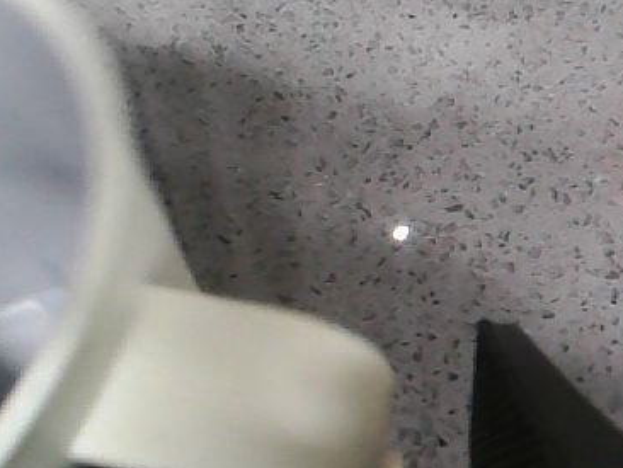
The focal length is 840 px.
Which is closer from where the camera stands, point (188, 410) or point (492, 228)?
point (188, 410)

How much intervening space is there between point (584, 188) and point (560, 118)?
2.1 cm

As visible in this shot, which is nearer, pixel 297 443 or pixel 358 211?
pixel 297 443

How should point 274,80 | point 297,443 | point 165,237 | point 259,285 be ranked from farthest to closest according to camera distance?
point 274,80, point 259,285, point 165,237, point 297,443

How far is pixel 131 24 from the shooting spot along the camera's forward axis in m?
0.229

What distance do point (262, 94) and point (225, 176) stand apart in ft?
0.085

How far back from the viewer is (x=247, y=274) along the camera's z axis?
18.6cm

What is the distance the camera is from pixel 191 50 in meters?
0.221

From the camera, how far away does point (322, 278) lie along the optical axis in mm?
185

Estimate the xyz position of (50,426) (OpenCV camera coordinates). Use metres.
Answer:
(-0.020, 0.015, 0.069)

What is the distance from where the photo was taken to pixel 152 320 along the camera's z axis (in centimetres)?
7.5

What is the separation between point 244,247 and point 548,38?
9.9 centimetres

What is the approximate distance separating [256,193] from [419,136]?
0.042 metres

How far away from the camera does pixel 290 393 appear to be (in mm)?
72

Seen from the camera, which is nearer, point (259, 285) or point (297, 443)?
point (297, 443)

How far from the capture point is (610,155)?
0.197 m

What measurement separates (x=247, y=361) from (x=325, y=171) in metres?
0.129

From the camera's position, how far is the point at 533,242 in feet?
0.613

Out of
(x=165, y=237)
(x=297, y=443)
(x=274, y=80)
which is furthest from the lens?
(x=274, y=80)

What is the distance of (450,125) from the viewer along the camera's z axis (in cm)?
20.3

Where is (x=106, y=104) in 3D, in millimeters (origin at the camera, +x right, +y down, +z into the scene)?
(-23, -15, 96)

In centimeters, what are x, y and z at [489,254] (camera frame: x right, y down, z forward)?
(4.0, 0.5, 18.6)

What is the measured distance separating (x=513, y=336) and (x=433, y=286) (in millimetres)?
73
